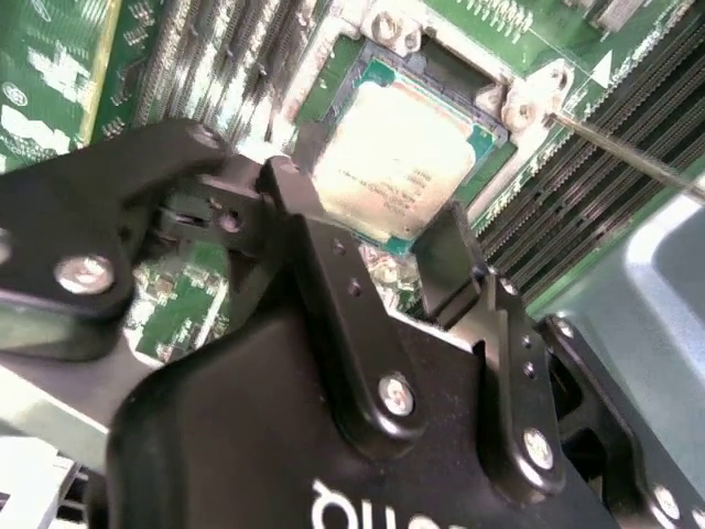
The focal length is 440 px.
> how far away is pixel (34, 60) from the camera in this shot
(A) 3.1cm (B) 6.3cm (C) 25.7cm (D) 12.7cm
D
> how far away is the thin metal rod at (640, 160) from the camera in this shot
(A) 21.0cm (B) 31.6cm (C) 9.3cm (D) 14.0cm
D
> how far away is pixel (497, 371) from the camera in this shot
(A) 8.8cm (B) 15.2cm (C) 45.2cm (D) 26.2cm
A
> how far away is pixel (153, 304) from the camera in this shot
(A) 11.1cm (B) 18.7cm (C) 31.6cm
B
> how far away is the cpu at (402, 155) from the camera in this shot
(A) 7.7cm (B) 13.4cm
B
> how far away is pixel (252, 231) from the camera in this shot
(A) 11.0cm (B) 4.0cm (C) 6.6cm
A
> Estimate the distance between the camera and pixel (607, 487).
(A) 13.4cm (B) 9.0cm
B
